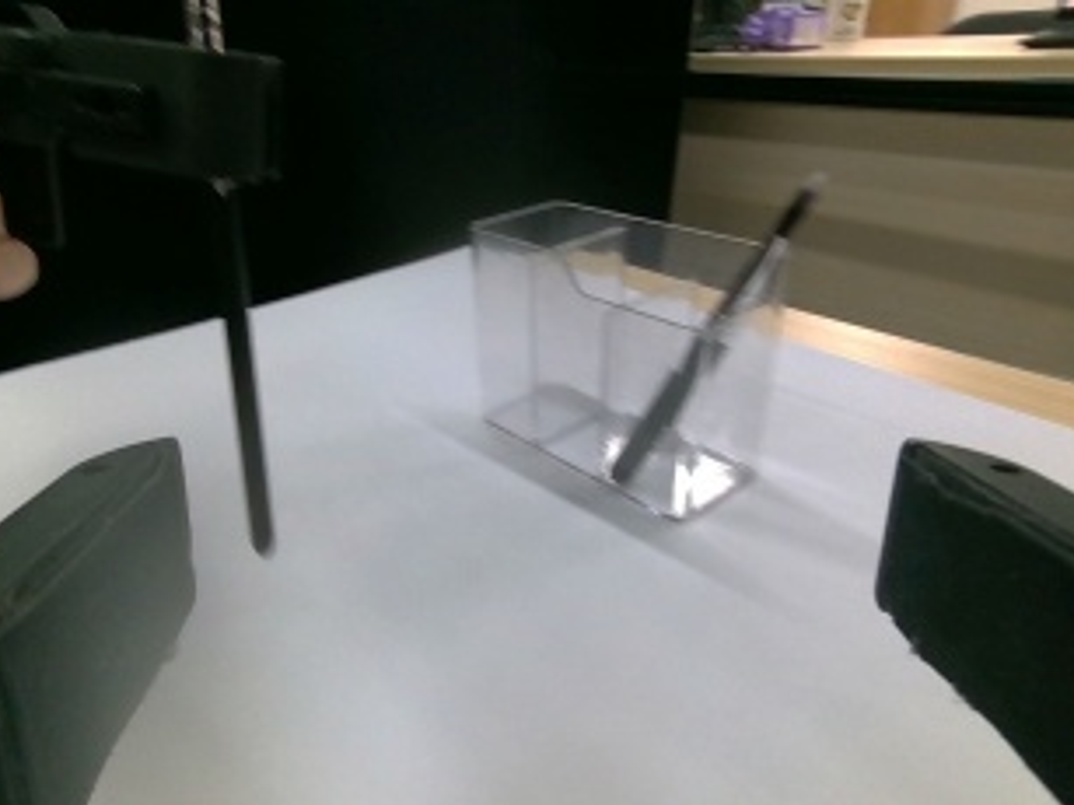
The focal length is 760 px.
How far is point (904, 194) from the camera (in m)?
1.34
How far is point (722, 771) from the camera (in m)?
0.21
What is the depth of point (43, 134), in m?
0.15
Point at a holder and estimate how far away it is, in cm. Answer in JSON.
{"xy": [589, 306], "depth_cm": 29.8}
